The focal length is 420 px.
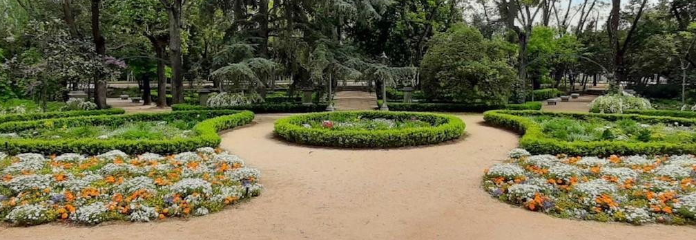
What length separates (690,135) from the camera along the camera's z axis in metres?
8.01

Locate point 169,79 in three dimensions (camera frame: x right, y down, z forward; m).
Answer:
(-15.71, -3.55, 38.25)

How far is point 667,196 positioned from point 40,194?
703cm

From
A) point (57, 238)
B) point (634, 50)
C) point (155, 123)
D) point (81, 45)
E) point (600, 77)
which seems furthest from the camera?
point (600, 77)

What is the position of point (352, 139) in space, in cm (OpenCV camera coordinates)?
(10, 39, 866)

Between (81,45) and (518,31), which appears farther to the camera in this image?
(518,31)

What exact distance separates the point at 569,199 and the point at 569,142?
3207mm

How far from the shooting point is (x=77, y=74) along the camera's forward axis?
48.3ft

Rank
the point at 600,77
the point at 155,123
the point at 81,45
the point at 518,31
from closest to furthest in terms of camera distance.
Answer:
the point at 155,123 → the point at 81,45 → the point at 518,31 → the point at 600,77

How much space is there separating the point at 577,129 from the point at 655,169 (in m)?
3.58

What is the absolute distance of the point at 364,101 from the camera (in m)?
23.8

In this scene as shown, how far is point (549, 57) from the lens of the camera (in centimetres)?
2441

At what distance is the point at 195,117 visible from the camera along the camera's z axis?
1294cm

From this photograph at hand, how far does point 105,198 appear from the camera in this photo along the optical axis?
16.1 ft

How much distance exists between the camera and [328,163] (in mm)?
7354

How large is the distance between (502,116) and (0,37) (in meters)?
26.8

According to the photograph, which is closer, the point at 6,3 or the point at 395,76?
the point at 395,76

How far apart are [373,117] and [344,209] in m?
7.79

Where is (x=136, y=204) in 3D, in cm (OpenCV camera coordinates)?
(-228, 91, 471)

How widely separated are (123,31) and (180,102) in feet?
17.0

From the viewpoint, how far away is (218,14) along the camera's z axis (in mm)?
23606

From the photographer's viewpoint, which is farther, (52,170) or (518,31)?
(518,31)

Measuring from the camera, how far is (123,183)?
5.34m
